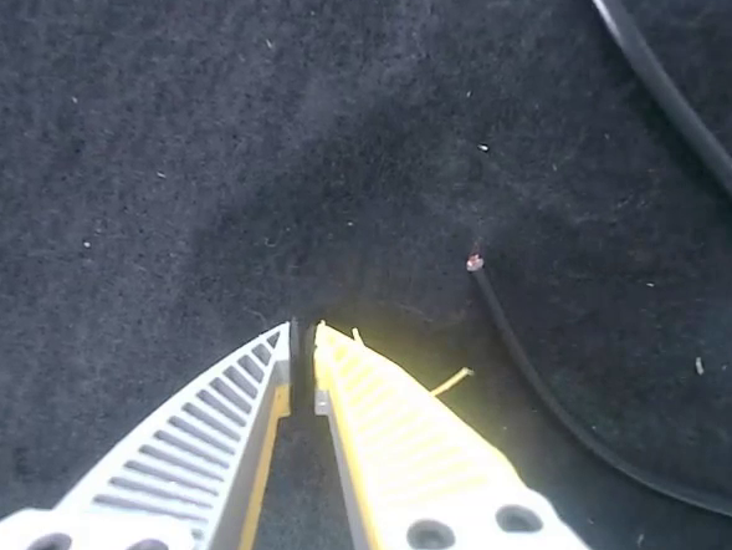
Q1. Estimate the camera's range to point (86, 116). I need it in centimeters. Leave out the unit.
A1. 12

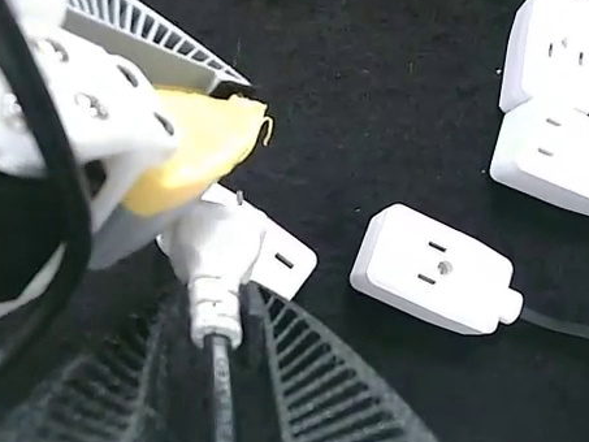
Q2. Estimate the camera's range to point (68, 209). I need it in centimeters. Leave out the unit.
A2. 8

